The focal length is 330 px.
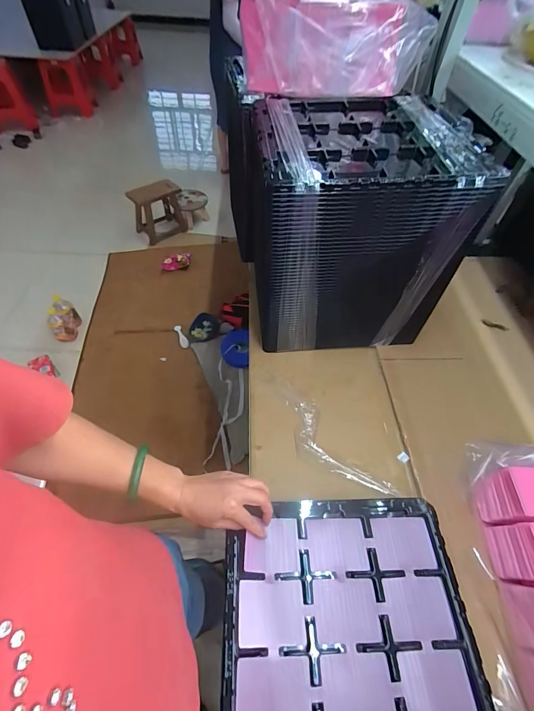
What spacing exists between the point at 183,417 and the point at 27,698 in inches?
52.77

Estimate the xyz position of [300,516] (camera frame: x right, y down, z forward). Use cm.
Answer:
(5.3, 25.5, 52.7)

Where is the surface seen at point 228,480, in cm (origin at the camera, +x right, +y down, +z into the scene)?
(-5.7, 18.3, 48.8)

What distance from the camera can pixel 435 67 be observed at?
67.0cm

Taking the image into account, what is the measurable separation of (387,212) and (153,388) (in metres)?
1.318

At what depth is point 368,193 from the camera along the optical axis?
1.616 ft

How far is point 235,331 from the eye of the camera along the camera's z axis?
1.629m

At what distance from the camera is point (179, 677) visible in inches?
13.05

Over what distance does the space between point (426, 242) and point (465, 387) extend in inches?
14.36

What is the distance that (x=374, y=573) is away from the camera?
49.1 cm

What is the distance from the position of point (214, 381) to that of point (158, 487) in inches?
42.24

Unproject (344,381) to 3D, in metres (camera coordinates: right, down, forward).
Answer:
(0.177, 0.058, 0.761)

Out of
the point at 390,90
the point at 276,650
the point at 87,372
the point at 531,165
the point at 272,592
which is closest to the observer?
the point at 276,650

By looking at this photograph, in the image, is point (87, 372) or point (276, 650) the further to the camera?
point (87, 372)

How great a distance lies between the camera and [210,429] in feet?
4.689

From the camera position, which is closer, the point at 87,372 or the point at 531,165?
the point at 531,165

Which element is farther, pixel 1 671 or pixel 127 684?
pixel 127 684

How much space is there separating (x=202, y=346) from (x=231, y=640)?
4.208ft

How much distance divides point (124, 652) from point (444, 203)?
64.9 cm

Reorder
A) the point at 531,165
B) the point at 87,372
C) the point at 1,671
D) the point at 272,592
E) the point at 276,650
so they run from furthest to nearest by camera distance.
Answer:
the point at 87,372
the point at 531,165
the point at 272,592
the point at 276,650
the point at 1,671

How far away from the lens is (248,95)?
0.680m

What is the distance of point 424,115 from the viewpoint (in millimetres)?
649

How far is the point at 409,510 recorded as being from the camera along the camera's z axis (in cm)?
54.5
